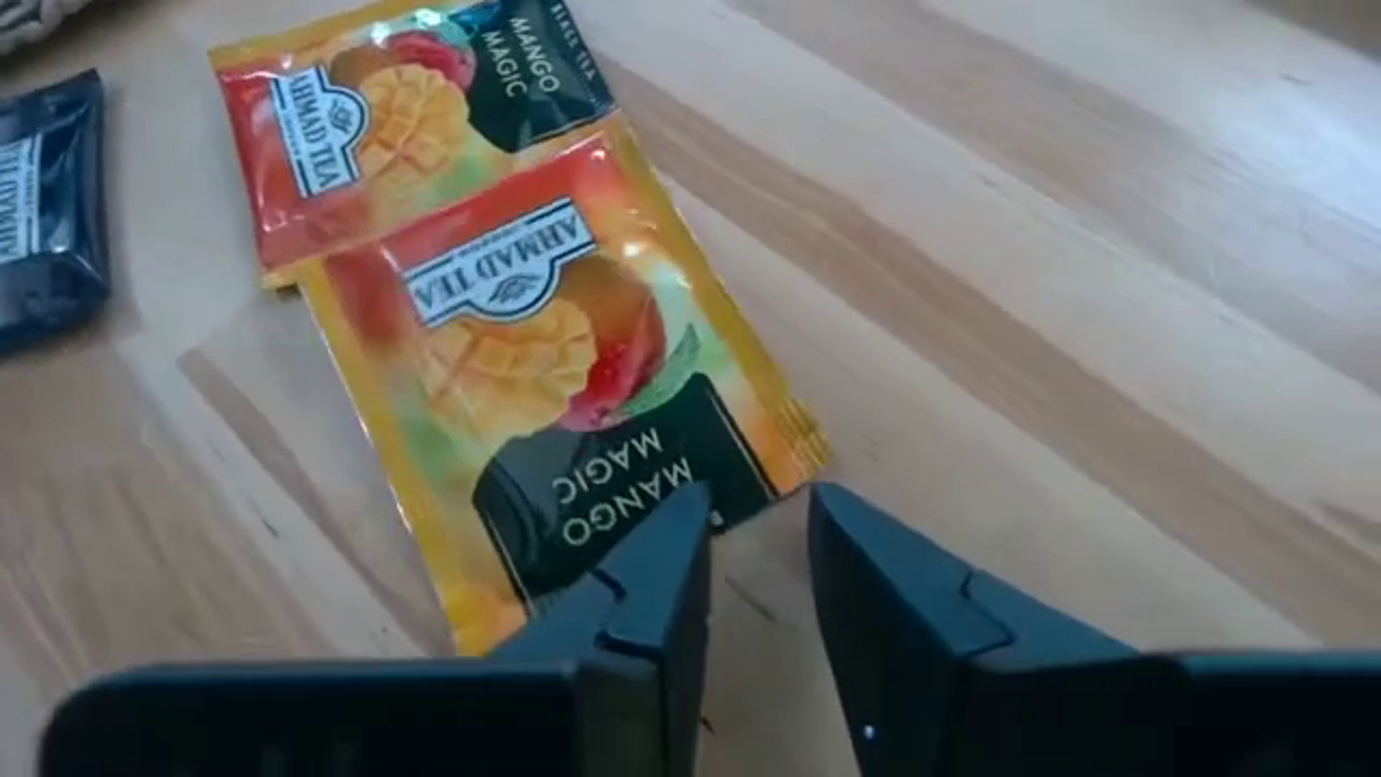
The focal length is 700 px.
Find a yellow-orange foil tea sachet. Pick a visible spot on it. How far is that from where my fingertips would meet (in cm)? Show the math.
Where the fingertips would meet: pixel (770, 512), depth ≈ 10.9 cm
Yellow-orange foil tea sachet: pixel (564, 378), depth ≈ 12.0 cm
Forward = object depth − fingertip depth = 12.0 − 10.9 = 1.1 cm
Right of the fingertips ≈ -3.4 cm
Down from the fingertips ≈ -2.1 cm
Distance = √(forward² + right² + down²) = √(1.1² + (-3.4)² + (-2.1)²) = 4.1 cm
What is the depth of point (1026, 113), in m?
0.140
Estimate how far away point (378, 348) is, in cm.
12.4
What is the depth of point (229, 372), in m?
0.125
